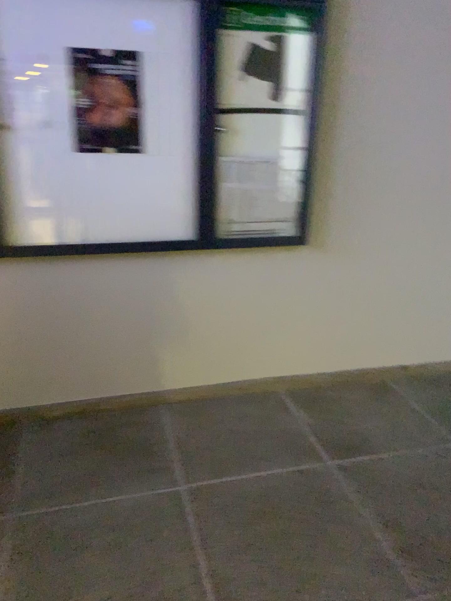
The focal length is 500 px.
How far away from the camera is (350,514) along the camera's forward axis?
6.50ft

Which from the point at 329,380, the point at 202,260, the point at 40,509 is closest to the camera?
the point at 40,509

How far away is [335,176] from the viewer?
2.57 metres

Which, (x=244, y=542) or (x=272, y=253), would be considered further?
(x=272, y=253)

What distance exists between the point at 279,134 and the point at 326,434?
149 centimetres

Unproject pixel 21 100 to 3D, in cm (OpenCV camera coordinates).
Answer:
(-85, -80, 207)

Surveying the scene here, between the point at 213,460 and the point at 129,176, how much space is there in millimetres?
1362

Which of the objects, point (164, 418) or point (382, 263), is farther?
point (382, 263)

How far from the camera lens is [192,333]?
105 inches

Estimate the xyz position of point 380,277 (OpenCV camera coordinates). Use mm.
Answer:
(895, -97, 2854)

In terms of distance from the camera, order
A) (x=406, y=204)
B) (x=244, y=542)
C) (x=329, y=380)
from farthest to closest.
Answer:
1. (x=329, y=380)
2. (x=406, y=204)
3. (x=244, y=542)

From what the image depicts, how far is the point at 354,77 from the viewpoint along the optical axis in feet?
7.95

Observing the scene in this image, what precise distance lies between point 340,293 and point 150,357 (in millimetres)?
1120

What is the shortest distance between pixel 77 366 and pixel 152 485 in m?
0.77

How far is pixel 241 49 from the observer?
2234mm

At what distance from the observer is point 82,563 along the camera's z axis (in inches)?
68.7

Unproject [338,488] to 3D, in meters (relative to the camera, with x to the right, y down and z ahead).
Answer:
(0.48, 0.83, 2.12)

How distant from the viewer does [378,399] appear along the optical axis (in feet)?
9.14

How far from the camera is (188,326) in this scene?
2.64 metres

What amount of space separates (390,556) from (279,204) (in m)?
1.61

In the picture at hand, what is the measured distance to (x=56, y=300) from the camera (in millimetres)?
2396

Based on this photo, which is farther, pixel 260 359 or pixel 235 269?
pixel 260 359

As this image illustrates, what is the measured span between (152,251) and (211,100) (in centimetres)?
75
